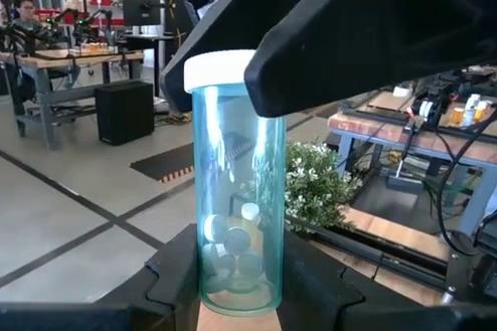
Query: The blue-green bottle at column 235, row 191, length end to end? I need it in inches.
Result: 2.6 inches
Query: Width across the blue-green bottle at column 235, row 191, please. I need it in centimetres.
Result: 2.4 centimetres
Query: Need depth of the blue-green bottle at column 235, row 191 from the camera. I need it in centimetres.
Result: 8.2 centimetres
